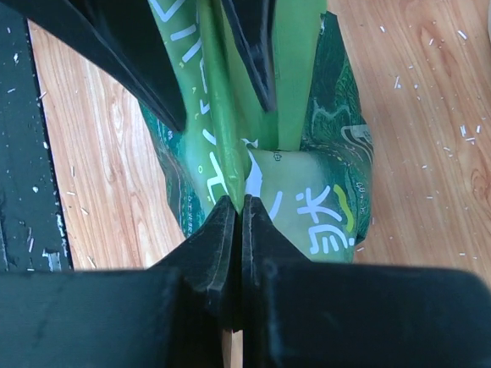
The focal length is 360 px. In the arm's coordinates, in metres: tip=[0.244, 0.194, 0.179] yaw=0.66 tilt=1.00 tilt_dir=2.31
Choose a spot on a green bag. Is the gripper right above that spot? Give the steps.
Green bag: pixel (289, 156)
Spot straight below the gripper: (257, 207)
Gap right in the image ≈ 0.028 m
Gap up in the image ≈ 0.023 m
Image right, in the arm's axes = (cos(yaw), sin(yaw)) = (cos(0.66), sin(0.66)) = (0.790, 0.613)
Image up, in the arm's axes = (-sin(yaw), cos(yaw)) = (-0.613, 0.790)
Move = gap right × image right + gap up × image up = 0.028 × (0.790, 0.613) + 0.023 × (-0.613, 0.790) = (0.008, 0.035) m
Target = tip + move = (0.244, 0.194) + (0.008, 0.035) = (0.252, 0.229) m
Distance to move = √(0.008² + 0.035²) = 0.036 m
Lined up (within 0.02 m)? 0.036 ≥ 0.02, so no
